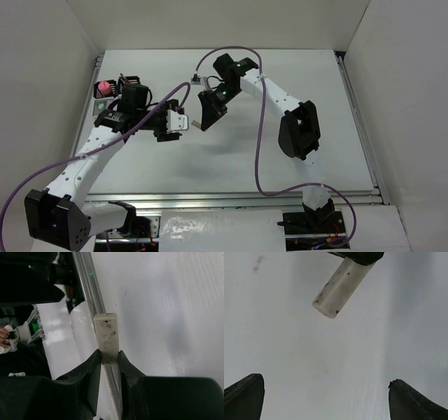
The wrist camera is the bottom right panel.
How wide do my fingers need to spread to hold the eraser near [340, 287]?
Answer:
Approximately 0.6 inches
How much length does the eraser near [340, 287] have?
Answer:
Approximately 1.4 inches
